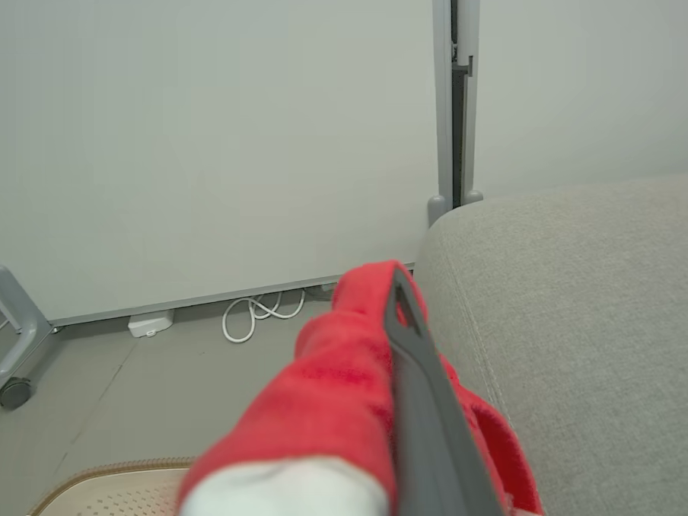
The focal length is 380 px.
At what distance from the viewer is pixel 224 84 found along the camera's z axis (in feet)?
2.116

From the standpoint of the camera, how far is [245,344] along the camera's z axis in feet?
2.772

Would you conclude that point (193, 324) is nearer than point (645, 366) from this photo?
No

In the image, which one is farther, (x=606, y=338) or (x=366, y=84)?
(x=366, y=84)

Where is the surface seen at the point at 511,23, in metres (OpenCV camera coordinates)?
(0.277, -0.394, 0.587)

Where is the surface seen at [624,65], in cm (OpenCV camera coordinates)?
(51.1, -35.4, 61.5)

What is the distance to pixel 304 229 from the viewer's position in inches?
31.45

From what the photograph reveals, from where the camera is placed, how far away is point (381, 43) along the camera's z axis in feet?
2.006

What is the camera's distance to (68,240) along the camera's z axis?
80.1cm

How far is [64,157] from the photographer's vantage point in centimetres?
70.8

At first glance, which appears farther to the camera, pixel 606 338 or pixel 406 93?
pixel 406 93

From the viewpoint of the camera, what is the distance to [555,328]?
10.63 inches

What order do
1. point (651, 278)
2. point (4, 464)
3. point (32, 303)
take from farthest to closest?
point (32, 303), point (4, 464), point (651, 278)

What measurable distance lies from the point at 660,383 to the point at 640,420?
0.032 m

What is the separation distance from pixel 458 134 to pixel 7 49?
76.8 cm

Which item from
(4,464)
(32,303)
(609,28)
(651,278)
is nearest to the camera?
(651,278)

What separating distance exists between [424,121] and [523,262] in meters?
0.426

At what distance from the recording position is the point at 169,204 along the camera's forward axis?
0.762m

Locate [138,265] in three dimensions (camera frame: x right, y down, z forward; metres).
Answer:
(-0.439, 0.016, 0.837)

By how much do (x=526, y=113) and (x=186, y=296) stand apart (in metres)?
0.822

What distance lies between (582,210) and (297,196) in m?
0.520

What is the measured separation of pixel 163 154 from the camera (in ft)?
2.324

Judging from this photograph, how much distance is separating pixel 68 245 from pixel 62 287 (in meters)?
0.119
